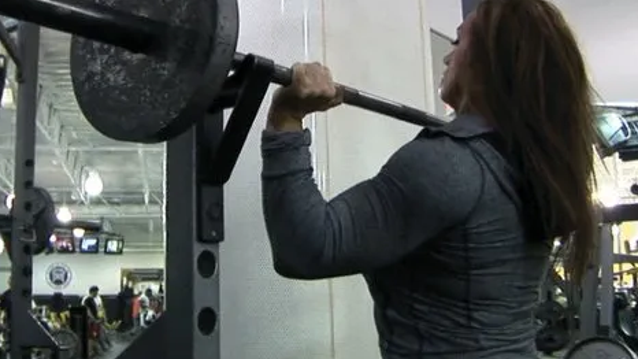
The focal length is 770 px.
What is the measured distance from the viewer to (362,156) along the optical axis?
2.36 meters

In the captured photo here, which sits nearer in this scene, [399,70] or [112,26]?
[112,26]

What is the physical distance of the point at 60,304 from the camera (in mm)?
7594

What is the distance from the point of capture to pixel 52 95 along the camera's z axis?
9.51 m

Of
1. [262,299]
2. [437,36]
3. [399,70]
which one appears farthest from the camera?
[437,36]

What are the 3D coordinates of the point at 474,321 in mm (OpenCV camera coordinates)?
(176, 160, 887)

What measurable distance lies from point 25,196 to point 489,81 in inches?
89.7

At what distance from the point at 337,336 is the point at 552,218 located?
53.6 inches

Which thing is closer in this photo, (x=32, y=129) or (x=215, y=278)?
(x=215, y=278)

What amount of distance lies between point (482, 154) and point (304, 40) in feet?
4.66

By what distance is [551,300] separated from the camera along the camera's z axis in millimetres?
6729

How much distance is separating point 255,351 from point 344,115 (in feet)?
2.40

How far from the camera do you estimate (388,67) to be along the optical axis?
2528mm

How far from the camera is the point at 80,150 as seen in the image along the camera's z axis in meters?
12.4

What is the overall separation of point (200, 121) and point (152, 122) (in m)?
0.14

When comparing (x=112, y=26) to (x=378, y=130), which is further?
(x=378, y=130)

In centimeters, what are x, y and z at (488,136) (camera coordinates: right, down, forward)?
(20, -5, 92)

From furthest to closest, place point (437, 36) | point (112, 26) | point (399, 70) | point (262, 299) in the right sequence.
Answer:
1. point (437, 36)
2. point (399, 70)
3. point (262, 299)
4. point (112, 26)

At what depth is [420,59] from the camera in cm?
268

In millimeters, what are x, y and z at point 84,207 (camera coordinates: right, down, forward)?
(-5183, 620, 16890)

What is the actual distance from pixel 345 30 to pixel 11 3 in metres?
1.72

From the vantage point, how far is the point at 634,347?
6.28 m

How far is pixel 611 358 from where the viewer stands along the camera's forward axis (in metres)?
3.41
